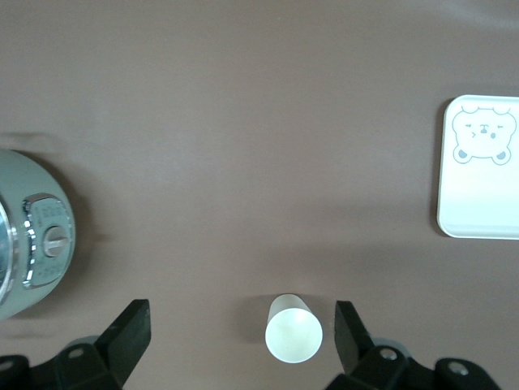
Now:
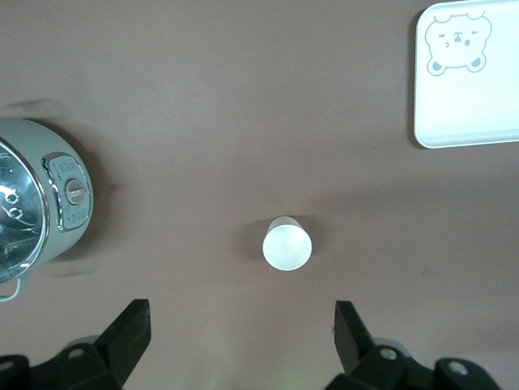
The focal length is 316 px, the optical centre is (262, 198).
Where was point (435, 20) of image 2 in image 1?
[462, 110]
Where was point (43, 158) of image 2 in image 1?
[25, 199]
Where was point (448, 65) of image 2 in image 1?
[474, 154]
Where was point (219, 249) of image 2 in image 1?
[210, 323]
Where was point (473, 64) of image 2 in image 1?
[498, 157]
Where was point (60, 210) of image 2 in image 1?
[31, 261]
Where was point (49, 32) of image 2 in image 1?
[64, 66]
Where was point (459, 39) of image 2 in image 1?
[485, 131]
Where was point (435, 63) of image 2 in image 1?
[461, 151]
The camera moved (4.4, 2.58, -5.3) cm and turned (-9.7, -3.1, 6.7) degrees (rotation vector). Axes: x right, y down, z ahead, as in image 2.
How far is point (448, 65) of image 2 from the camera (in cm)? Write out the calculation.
In image 1: (474, 154)
Lens distortion: small
With the camera's turn undone = (474, 154) rotated by (9.7, 3.1, -6.7) degrees = (500, 67)
Shift in x = 500 - 448 = 52 px
Pixels from centre = 500 - 262 = 238 px
Depth = (focal length * move right - pixels from centre * move ahead) / shift = (316 * 4.4 - 238 * (-5.3)) / 52 = (1390.4 - (-1261.4)) / 52 = 2651.8 / 52 = 51.0 cm
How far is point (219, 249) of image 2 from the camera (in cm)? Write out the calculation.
In image 1: (210, 323)
Lens distortion: small
With the camera's turn undone = (210, 323) rotated by (9.7, 3.1, -6.7) degrees = (241, 268)
Shift in x = 241 - 219 = 22 px
Pixels from centre = 241 - 262 = -21 px
Depth = (focal length * move right - pixels from centre * move ahead) / shift = (316 * 4.4 - (-21) * (-5.3)) / 22 = (1390.4 - 111.3) / 22 = 1279.1 / 22 = 58.1 cm
